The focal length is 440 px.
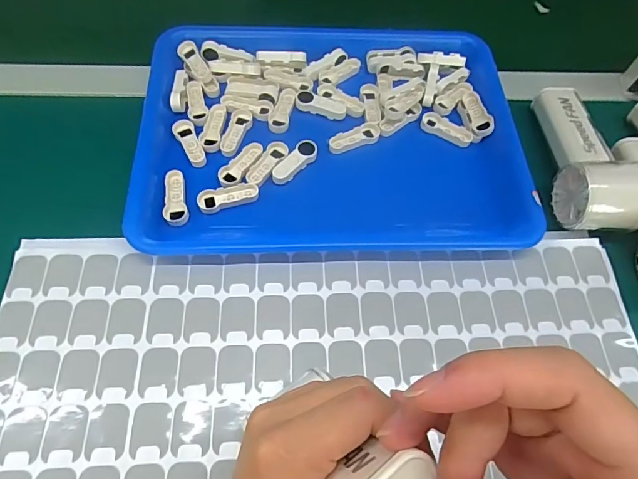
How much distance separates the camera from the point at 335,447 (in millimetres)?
165

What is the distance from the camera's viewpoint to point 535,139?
0.42 meters

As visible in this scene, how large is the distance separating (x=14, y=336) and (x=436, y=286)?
0.31m

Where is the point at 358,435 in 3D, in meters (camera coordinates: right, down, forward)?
(0.015, 0.075, 0.167)

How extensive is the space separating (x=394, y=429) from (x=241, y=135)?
30.9cm

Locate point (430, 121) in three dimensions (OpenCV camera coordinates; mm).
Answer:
(108, -114, 423)

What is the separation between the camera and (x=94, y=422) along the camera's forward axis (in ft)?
0.95

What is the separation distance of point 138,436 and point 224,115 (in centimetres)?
27.4

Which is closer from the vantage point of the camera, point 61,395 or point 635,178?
point 61,395

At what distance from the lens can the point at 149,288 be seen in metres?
0.33

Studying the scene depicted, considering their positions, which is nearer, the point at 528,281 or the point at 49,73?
the point at 528,281

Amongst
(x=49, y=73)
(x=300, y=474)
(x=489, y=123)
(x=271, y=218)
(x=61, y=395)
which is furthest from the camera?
(x=49, y=73)

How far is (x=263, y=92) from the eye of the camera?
412mm

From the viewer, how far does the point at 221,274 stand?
1.116 ft

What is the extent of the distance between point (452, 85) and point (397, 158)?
100mm

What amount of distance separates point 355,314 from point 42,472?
22.7 cm

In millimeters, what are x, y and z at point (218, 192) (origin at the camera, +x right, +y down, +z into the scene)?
(-85, -40, 369)

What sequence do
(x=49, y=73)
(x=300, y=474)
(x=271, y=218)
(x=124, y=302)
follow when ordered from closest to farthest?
(x=300, y=474) < (x=124, y=302) < (x=271, y=218) < (x=49, y=73)

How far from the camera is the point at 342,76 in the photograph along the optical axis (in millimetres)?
443

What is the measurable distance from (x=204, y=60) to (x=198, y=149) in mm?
101

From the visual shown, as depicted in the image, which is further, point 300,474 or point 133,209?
point 133,209

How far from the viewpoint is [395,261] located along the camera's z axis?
1.159 ft

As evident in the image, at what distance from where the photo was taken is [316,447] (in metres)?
0.16
